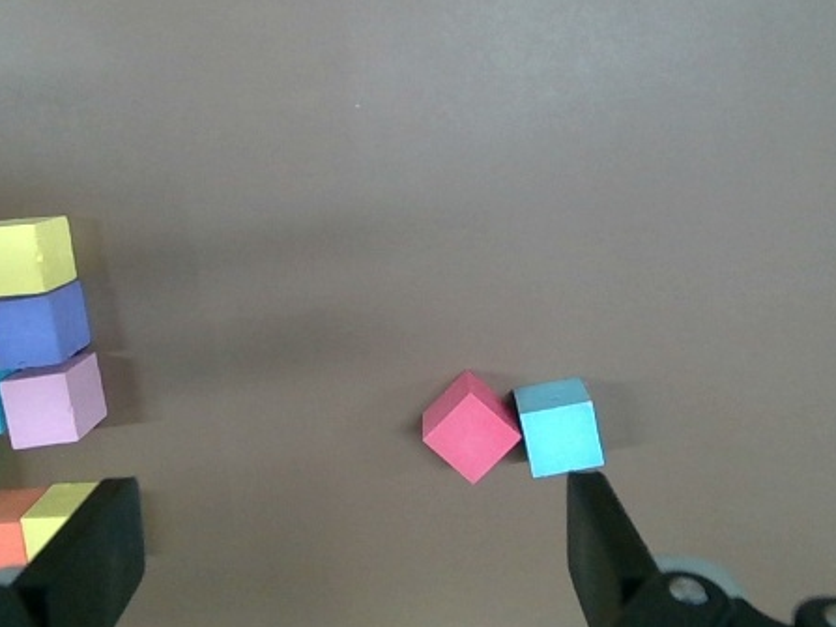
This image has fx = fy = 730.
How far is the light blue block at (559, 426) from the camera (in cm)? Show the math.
Real span ≈ 6.2 cm
Opposite edges: (524, 434), (597, 419)
Span in pixels = sqrt((597 - 524)^2 + (434 - 419)^2) = 75 px
Depth = focal length * real span / span in pixels = 730 * 6.2 / 75 = 60.3 cm
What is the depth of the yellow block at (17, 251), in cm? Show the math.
Real span ≈ 6.2 cm
Opposite edges: (13, 221), (25, 295)
Span in pixels = sqrt((25 - 13)^2 + (295 - 221)^2) = 75 px
Depth = focal length * real span / span in pixels = 730 * 6.2 / 75 = 60.3 cm
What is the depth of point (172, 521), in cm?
68.5
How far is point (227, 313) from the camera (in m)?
0.656
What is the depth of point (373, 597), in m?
0.687
